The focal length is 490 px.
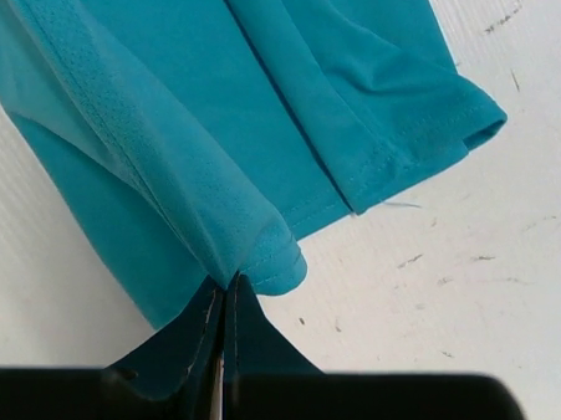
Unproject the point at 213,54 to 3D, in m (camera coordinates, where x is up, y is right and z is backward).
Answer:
(0.075, -0.033, -0.237)

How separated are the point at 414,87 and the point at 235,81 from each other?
8.7cm

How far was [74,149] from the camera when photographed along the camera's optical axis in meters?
0.209

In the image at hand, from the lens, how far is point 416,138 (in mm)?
251

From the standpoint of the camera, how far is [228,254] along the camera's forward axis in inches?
5.37

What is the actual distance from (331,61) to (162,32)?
0.268 feet

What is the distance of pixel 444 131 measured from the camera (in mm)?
247

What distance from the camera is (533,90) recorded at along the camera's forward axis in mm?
275

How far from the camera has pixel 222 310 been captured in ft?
0.364

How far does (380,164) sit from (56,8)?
0.165 meters

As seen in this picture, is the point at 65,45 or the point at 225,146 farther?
the point at 225,146

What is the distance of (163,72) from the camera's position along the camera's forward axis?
23.4 centimetres

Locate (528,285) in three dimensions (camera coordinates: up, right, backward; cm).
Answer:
(-4.5, 14.6, -29.4)

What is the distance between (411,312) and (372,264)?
0.039 m

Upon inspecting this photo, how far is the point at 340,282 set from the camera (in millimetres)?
269

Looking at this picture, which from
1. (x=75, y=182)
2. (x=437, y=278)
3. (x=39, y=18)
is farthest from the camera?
(x=437, y=278)

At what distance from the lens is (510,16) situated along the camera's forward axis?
266 millimetres

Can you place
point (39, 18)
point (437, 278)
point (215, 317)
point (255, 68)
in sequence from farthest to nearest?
point (437, 278) > point (255, 68) > point (39, 18) > point (215, 317)

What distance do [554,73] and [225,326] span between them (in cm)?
25.7

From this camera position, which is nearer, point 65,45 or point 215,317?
point 215,317

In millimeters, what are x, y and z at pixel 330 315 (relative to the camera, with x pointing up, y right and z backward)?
(-59, 27, -271)

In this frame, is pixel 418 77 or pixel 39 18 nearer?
pixel 39 18

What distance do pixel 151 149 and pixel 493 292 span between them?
0.229 metres
